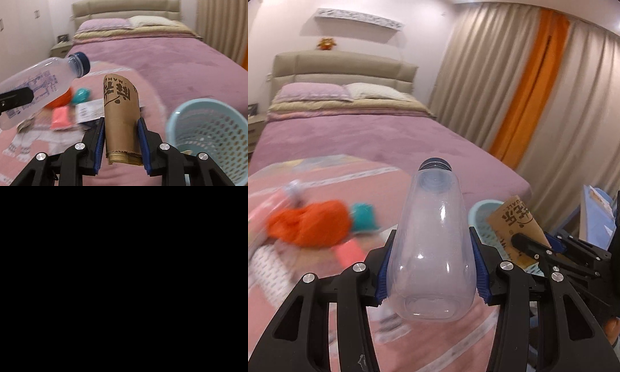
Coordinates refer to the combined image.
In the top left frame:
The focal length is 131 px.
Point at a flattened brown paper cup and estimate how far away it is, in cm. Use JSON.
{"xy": [121, 120], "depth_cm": 10.4}
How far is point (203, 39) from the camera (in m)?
1.96
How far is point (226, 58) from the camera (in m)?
0.99
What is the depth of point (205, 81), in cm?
68.4
